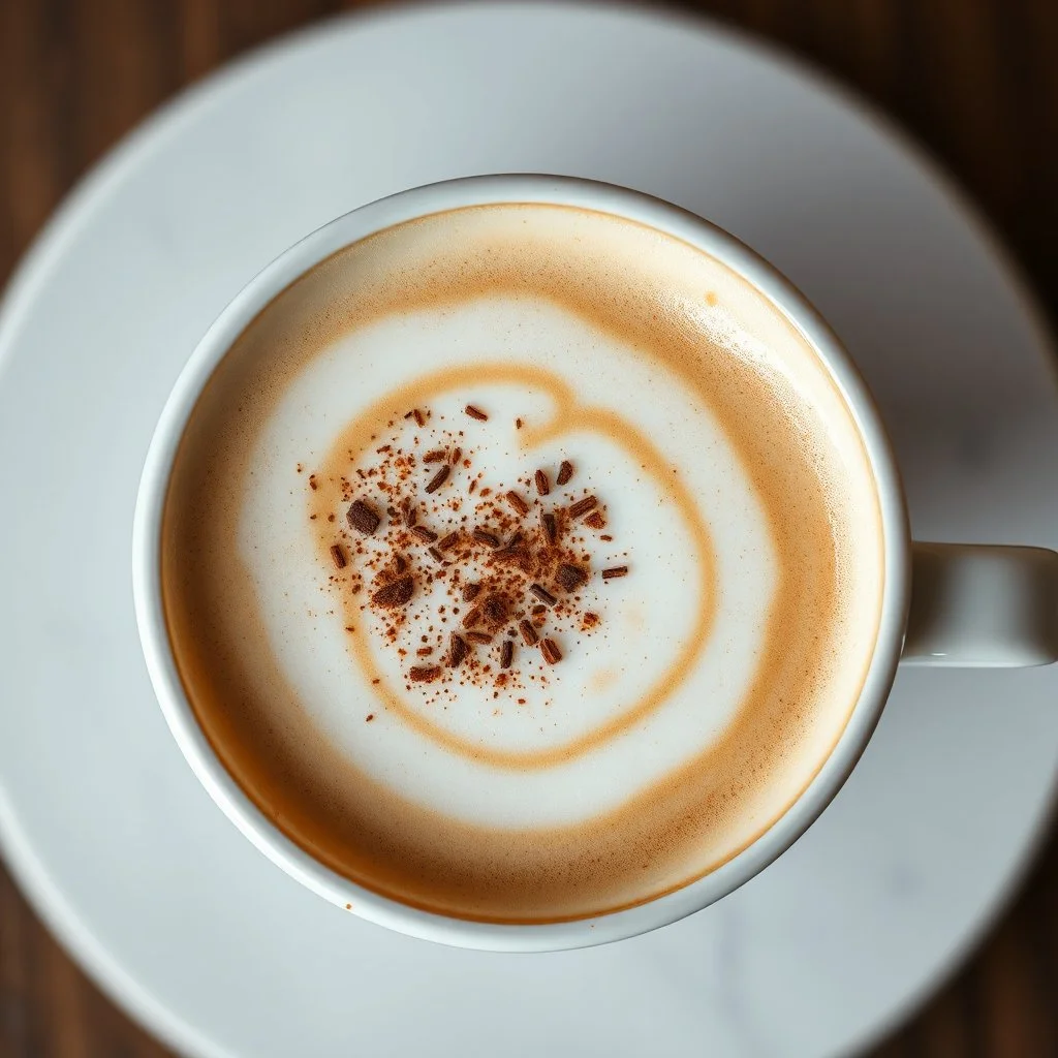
The z-distance from the camera to the cup rim is 0.192 meters.
The distance from the cup rim @ column 175, row 687 to the sprinkled topping @ column 464, row 560 is 0.037 meters.
The distance between the lens and the sprinkled topping @ column 464, row 560 is 0.198 meters.
The drink sits 0.198 meters from the camera.
